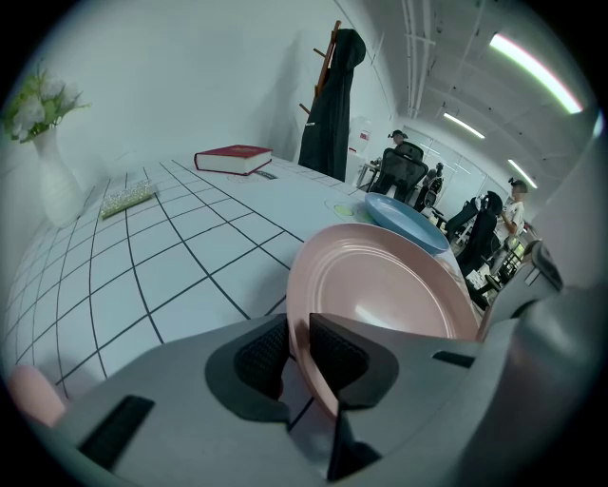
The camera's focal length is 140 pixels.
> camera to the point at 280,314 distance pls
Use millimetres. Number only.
101
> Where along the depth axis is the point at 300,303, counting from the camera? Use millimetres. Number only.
120
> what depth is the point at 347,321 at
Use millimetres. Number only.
89
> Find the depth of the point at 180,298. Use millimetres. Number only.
100
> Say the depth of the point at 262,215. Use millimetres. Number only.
224
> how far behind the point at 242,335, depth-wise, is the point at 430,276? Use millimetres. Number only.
94
